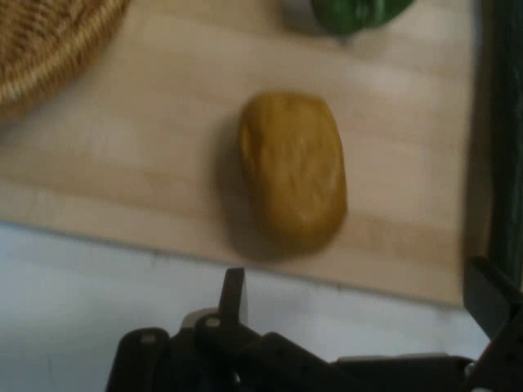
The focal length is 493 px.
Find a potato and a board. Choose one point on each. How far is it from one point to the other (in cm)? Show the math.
Potato: at (293, 170), depth ~ 25.7 cm
Board: at (124, 163), depth ~ 30.2 cm
Difference across the image ~ 10.1 cm
Depth difference = 30.2 - 25.7 = 4.5 cm
Total distance = sqrt(difference across the image**2 + depth difference**2) = sqrt(10.1**2 + 4.5**2) = 11.1 cm
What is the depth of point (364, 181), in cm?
31.2
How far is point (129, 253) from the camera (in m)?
0.297
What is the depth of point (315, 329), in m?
0.295
